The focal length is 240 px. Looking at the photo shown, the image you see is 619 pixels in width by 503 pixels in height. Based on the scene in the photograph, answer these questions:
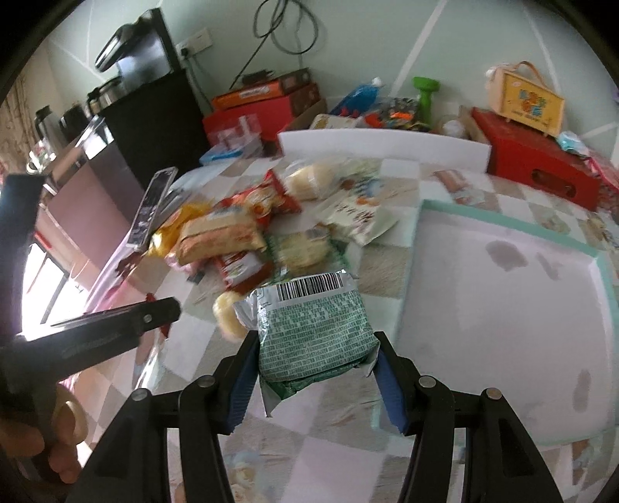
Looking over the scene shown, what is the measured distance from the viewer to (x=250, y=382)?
9.0 centimetres

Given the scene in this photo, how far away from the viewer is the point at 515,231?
0.667 ft

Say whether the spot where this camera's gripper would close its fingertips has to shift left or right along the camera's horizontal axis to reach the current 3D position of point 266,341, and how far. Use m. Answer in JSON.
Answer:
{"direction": "left", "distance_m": 0.023}

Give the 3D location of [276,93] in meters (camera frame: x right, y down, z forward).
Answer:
(-0.090, -0.438, 0.454)

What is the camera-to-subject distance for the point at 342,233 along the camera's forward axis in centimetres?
26.6

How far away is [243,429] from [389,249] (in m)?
0.225

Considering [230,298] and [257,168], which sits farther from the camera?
[257,168]

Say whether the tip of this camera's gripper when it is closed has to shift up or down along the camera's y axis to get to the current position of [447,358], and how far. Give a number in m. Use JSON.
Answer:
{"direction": "down", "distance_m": 0.033}

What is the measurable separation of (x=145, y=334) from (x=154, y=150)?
511 mm

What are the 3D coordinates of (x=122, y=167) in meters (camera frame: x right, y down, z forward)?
(-0.503, -0.277, 0.425)

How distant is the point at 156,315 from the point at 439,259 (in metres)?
0.254

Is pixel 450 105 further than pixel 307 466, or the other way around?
pixel 450 105

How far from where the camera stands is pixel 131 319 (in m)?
0.090

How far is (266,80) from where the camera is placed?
1.517 ft

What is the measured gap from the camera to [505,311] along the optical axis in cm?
16.9

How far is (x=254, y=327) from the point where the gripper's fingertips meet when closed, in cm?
3.5

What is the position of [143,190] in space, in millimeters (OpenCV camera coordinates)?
(-450, -216, 482)

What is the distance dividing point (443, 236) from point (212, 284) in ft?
0.883

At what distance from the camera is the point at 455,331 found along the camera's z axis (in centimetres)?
17.3

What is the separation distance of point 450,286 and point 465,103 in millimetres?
610

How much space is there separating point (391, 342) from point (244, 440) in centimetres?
14.8

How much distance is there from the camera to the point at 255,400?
17.5 centimetres

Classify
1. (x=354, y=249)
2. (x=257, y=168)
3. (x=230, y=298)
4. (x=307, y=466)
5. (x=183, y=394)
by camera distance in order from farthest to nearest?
(x=257, y=168) > (x=354, y=249) > (x=230, y=298) > (x=307, y=466) > (x=183, y=394)

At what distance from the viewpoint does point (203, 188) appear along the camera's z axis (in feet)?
1.264

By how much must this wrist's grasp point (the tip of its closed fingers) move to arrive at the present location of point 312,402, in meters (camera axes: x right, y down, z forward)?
(-0.002, 0.066, 0.039)

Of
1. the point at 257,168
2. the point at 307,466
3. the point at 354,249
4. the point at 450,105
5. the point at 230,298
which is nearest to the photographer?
the point at 307,466

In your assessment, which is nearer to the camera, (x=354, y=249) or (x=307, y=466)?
(x=307, y=466)
